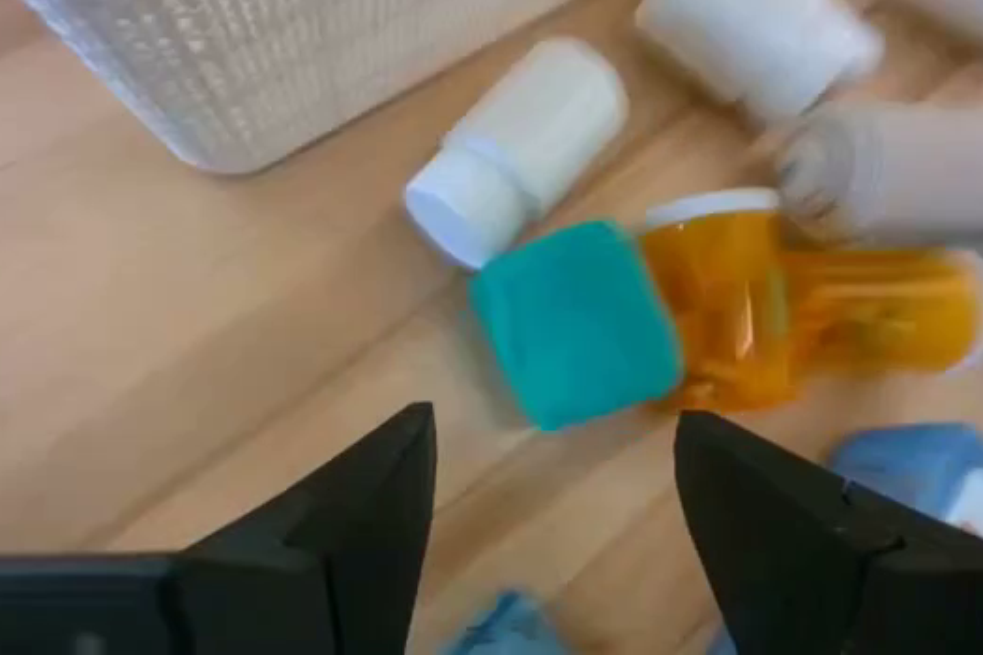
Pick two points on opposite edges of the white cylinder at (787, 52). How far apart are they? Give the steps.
True size ~ 7.8 cm
Edge pixels: (665, 52), (880, 52)
Apparent size = 880 - 665 = 215 px
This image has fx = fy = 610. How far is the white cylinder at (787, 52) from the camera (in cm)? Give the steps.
Distance from the camera = focal length * true size / apparent size = 610 * 7.8 / 215 = 22.1 cm
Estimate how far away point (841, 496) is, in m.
0.07
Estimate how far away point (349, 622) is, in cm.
6.3
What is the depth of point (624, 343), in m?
0.18
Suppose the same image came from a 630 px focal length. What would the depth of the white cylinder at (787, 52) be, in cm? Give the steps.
Distance from the camera = focal length * true size / apparent size = 630 * 7.8 / 215 = 22.9 cm
